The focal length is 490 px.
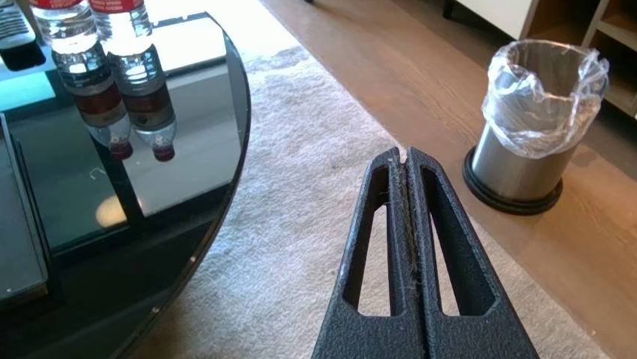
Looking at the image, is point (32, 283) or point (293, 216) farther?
point (293, 216)

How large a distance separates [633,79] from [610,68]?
62mm

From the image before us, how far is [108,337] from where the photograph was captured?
378mm

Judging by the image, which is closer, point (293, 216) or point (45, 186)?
point (45, 186)

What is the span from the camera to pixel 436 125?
1.273m

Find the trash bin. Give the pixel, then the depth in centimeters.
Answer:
(532, 124), 87.1 centimeters

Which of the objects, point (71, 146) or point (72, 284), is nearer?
point (72, 284)

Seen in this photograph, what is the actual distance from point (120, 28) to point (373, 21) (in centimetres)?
115.6

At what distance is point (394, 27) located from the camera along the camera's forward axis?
161.9 centimetres

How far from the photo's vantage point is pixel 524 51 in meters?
0.971

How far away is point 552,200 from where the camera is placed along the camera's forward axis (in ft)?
3.485

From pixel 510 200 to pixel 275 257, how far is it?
1.717 ft

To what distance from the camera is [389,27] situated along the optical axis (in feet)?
5.310

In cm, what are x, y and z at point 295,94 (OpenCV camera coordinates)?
(-6.1, -22.4, 134.1)

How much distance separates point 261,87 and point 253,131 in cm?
18.7

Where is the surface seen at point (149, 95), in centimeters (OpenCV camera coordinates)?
(-19.4, -9.6, 59.3)

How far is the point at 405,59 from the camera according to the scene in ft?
4.888

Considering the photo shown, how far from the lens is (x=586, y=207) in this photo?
1.069 meters
